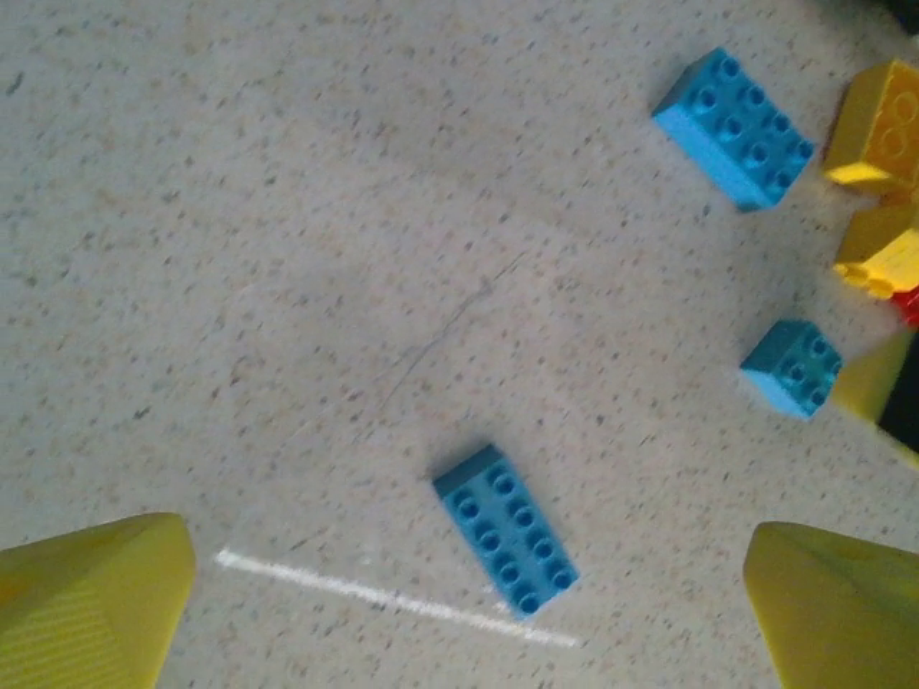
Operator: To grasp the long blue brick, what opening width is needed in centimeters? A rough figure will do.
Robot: 3 cm
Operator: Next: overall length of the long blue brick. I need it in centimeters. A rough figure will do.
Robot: 7 cm
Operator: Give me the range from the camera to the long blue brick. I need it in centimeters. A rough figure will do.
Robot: 22 cm
